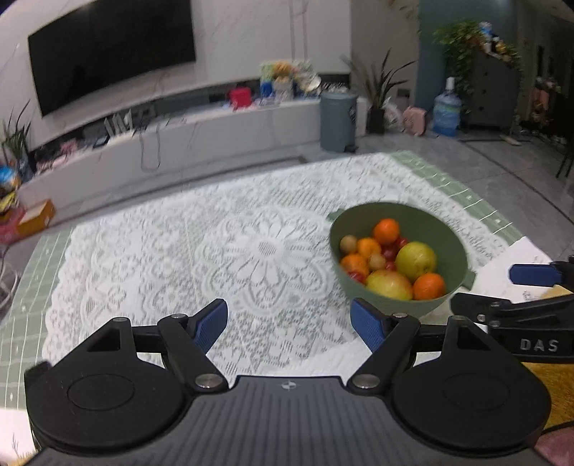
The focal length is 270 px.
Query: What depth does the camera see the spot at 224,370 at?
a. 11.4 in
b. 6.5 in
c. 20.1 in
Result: a.
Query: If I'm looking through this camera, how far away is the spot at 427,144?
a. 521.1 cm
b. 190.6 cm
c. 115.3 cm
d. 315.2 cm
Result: b.
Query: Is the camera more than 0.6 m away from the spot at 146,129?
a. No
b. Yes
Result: b.
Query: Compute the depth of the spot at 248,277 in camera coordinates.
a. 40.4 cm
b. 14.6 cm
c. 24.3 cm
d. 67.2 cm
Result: a.
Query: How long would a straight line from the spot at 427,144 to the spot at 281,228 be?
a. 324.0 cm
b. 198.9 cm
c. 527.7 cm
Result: b.
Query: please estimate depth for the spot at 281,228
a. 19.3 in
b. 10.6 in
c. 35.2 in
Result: a.
